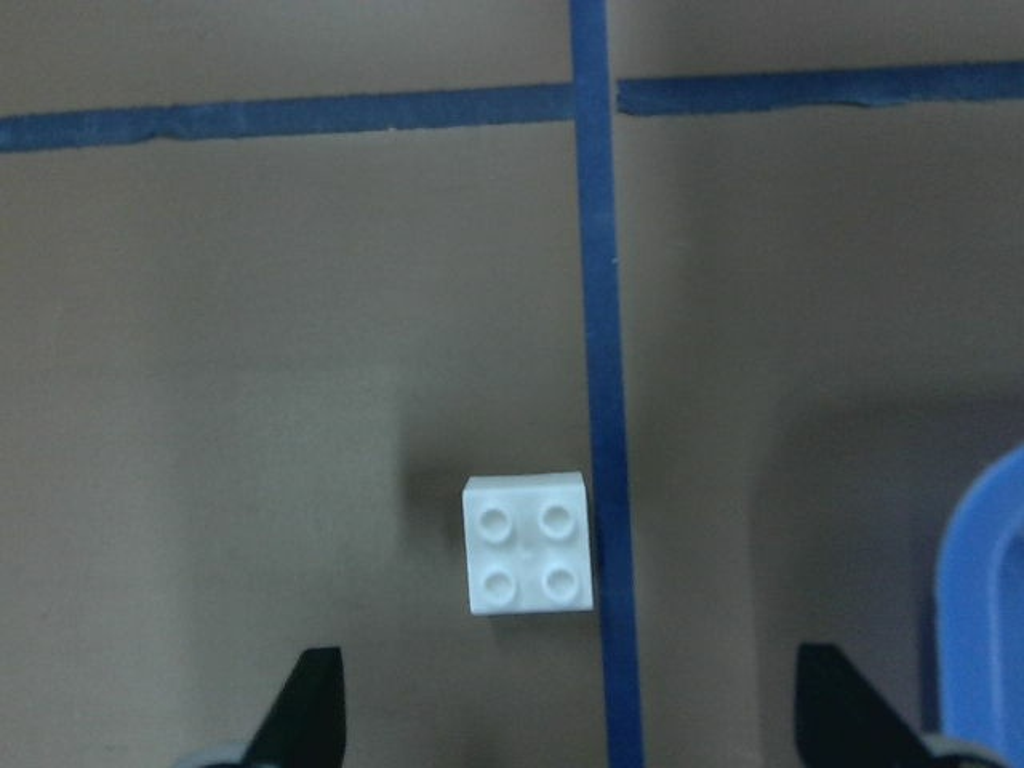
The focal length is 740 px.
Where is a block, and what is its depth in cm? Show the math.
Position in the image: (528, 528)
Edges: (524, 476), (531, 612)
Span in the image = √((531 − 524)² + (612 − 476)²) = 136 px
Physical span ≈ 3.1 cm
Depth = focal length × physical span ÷ span in the image = 740 × 3.1 ÷ 136 = 16.9 cm
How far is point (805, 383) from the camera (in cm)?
17.8
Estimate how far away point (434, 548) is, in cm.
18.2
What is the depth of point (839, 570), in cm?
18.0
